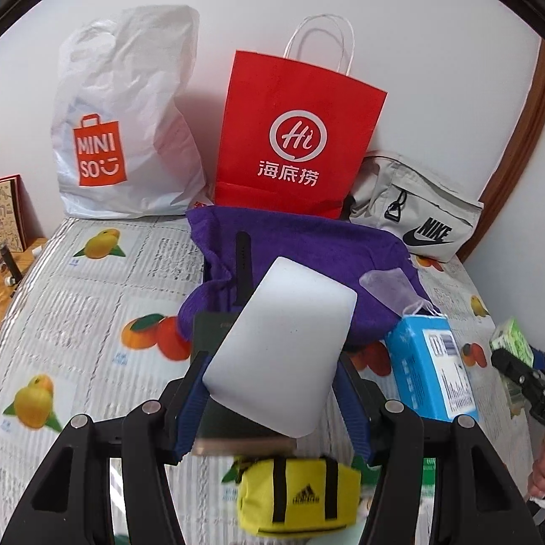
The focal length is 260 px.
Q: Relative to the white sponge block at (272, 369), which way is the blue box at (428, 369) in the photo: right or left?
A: right
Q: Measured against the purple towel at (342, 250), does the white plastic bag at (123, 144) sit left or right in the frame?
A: left
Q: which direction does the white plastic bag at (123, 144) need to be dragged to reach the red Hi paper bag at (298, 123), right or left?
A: right
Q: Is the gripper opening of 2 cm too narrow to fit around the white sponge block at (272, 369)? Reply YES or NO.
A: YES.
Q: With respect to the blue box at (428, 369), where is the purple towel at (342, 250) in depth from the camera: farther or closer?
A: farther
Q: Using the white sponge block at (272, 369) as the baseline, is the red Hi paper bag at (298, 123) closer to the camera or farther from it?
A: farther
